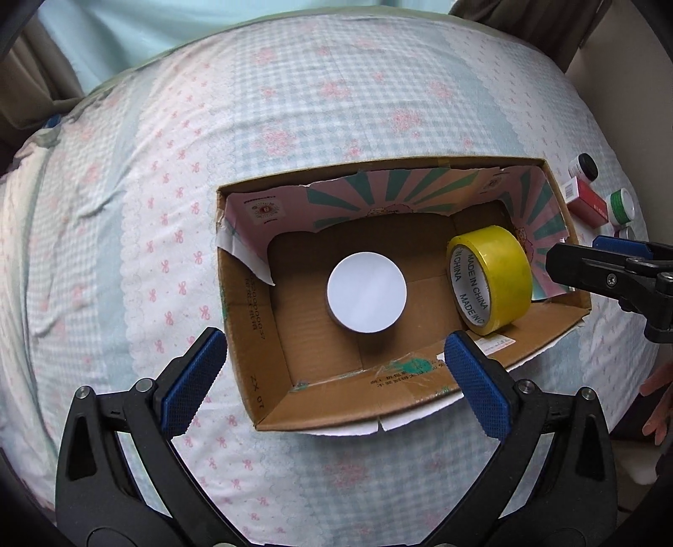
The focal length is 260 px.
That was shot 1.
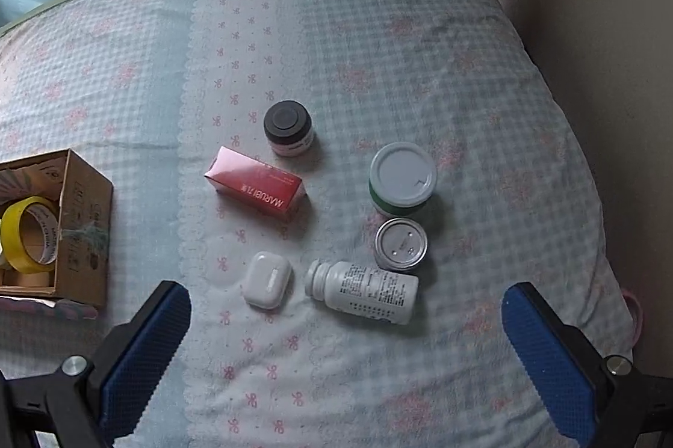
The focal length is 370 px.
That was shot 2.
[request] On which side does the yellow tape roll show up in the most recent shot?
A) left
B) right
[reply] A)
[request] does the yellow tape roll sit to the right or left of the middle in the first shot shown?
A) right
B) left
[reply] A)
